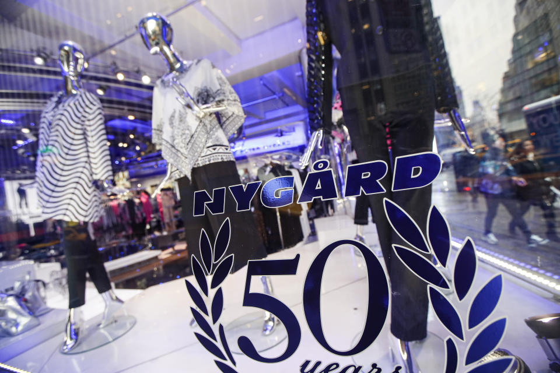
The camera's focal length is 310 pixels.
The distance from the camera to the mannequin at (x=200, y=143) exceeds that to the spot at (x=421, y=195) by 1.5ft.
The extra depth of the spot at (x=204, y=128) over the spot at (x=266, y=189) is 0.9ft.
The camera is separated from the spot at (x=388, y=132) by 4.1ft.
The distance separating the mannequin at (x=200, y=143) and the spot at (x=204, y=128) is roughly 0.3ft.
